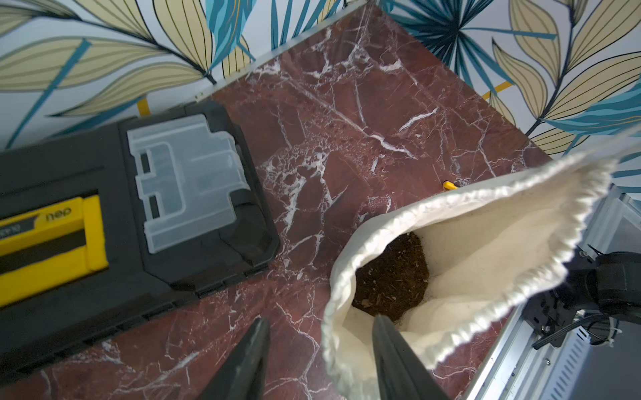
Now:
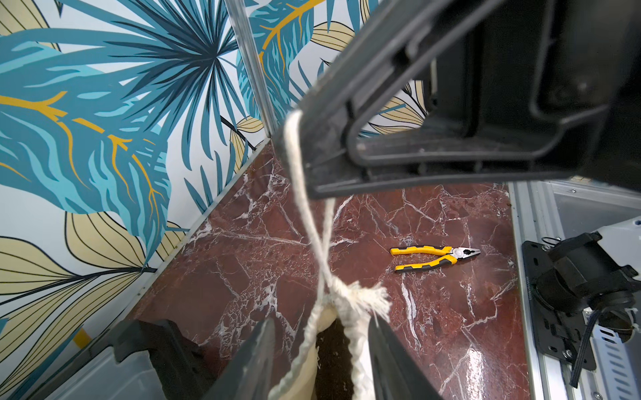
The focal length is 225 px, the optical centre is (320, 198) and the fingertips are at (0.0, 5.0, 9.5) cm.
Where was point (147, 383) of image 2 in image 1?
[233, 162]
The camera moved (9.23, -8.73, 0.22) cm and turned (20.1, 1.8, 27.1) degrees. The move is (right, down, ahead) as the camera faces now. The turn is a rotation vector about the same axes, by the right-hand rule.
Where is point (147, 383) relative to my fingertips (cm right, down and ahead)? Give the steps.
Same point in image 1: (233, 162)
Lens distortion: small, but non-square pixels can throw off triangulation
Depth ≈ 23.6 cm
Right of the camera ≈ -18.2 cm
Down from the camera ≈ 18.3 cm
From the fingertips = (right, down, depth) − fingertips = (-18.2, 18.3, 23.6) − (0.0, 5.0, 9.5) = (-18.2, 13.3, 14.1) cm
Would the fingertips close on that exact spot? no
